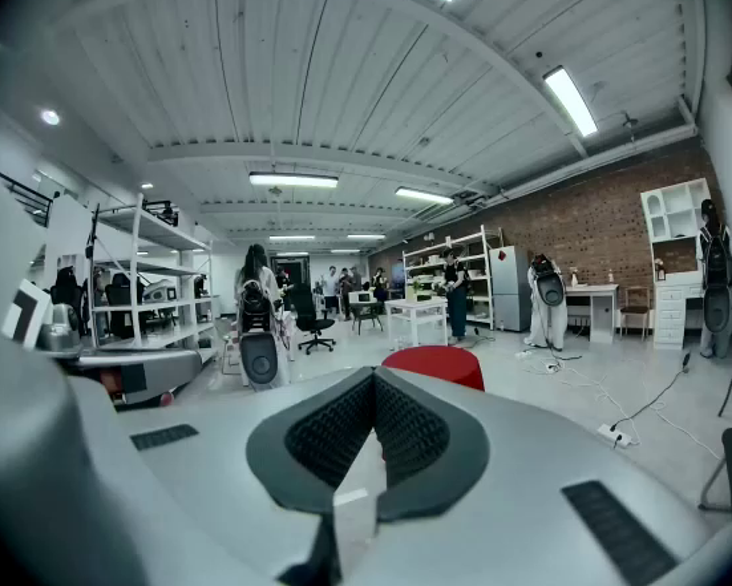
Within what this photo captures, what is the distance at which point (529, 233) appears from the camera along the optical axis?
291.1 centimetres

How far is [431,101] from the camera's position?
142.4cm

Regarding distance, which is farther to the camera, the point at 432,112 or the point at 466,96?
the point at 432,112

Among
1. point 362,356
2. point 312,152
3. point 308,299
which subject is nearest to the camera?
point 312,152

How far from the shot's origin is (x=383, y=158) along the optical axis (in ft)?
7.980

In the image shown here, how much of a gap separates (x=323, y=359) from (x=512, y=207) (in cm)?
435.7

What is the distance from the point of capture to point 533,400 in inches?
49.82

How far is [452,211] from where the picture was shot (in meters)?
4.132

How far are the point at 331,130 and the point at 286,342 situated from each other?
8.050 feet

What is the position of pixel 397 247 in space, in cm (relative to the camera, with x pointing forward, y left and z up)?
(571.4, -93.2, 132.3)

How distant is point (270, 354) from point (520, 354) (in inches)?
111.65

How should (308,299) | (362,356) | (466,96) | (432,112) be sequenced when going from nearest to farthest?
1. (466,96)
2. (432,112)
3. (362,356)
4. (308,299)

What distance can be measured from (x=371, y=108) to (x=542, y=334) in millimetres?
3432

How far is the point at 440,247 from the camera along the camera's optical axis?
452.6cm

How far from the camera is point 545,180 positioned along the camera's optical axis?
216.0cm

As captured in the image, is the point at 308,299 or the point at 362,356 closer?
the point at 362,356

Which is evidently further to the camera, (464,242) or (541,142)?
(464,242)

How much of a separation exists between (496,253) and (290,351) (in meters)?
3.792

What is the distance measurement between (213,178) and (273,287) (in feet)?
7.860

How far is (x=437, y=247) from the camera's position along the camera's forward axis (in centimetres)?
449.5

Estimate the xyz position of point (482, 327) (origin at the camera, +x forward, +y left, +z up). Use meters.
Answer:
(3.557, -2.277, -0.712)

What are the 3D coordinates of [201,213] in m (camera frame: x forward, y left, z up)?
(3.256, 3.345, 1.524)

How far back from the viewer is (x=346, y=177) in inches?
118.54
